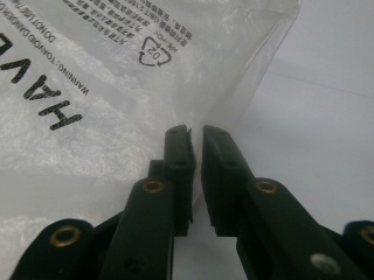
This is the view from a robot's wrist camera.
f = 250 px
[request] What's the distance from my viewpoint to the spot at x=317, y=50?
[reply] The depth is 24.3cm.
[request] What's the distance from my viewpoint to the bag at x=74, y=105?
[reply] The depth is 13.3cm.
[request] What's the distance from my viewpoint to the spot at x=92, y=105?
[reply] The depth is 13.6cm.
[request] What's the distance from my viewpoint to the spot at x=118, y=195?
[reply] The depth is 11.1cm.
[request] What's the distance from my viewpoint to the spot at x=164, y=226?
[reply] The depth is 5.9cm.
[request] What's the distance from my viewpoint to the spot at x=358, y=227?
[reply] The depth is 6.3cm.
